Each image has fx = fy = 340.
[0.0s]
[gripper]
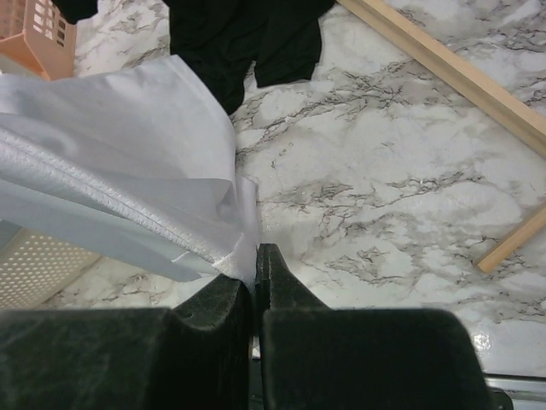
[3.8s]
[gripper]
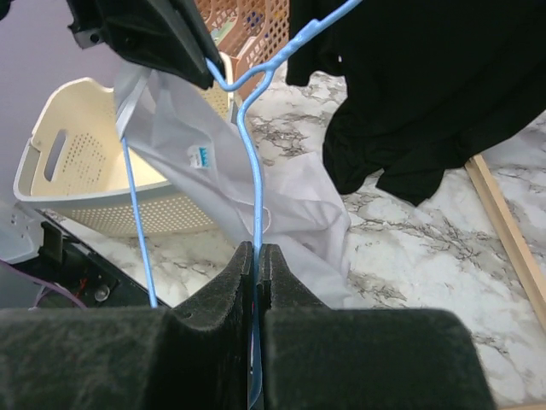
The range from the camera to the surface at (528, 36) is 412 mm.
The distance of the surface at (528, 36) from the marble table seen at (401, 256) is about 339 mm.
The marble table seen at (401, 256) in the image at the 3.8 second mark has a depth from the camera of 546 mm.
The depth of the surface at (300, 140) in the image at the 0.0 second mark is 448 mm.
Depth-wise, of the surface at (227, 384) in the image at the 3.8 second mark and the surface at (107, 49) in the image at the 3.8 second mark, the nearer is the surface at (227, 384) in the image at the 3.8 second mark.
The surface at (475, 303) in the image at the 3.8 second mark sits 491 mm from the camera.
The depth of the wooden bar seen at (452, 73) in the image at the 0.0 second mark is 371 mm.
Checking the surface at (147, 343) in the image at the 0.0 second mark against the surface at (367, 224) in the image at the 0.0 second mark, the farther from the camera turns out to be the surface at (367, 224) in the image at the 0.0 second mark.
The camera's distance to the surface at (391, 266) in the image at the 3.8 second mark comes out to 543 mm.
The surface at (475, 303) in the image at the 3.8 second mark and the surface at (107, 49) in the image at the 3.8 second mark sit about 946 mm from each other.
